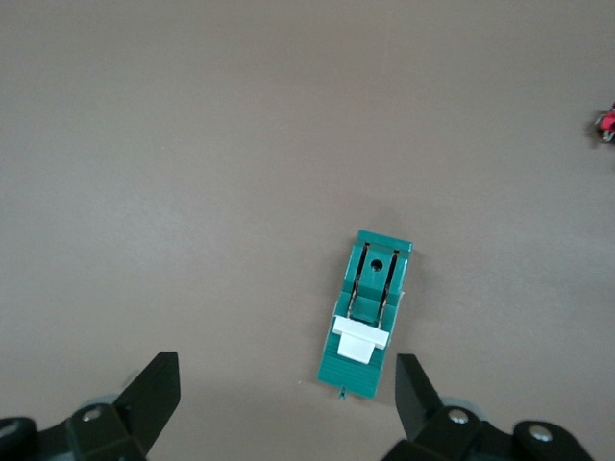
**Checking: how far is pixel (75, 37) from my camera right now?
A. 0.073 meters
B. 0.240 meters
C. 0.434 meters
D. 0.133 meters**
C.

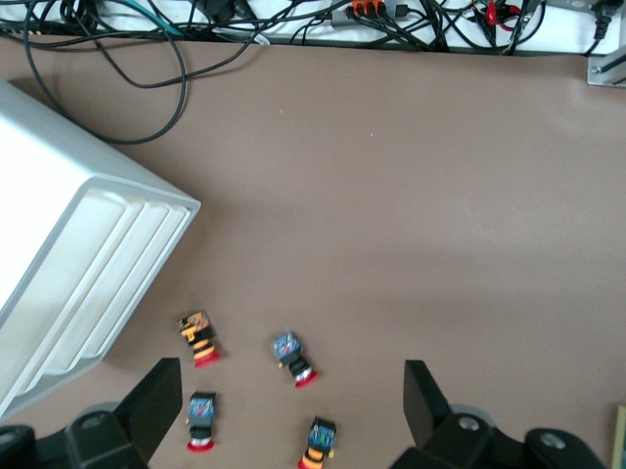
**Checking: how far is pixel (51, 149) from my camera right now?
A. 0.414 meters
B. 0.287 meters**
B.

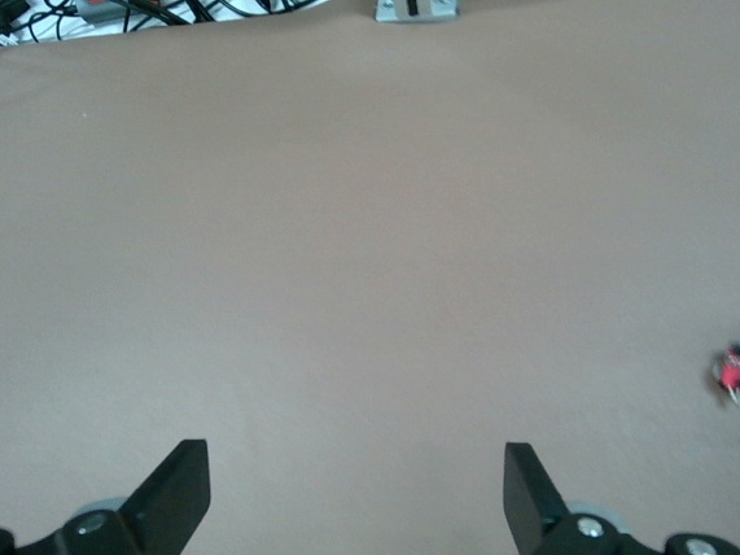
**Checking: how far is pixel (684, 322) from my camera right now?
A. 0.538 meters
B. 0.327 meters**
B.

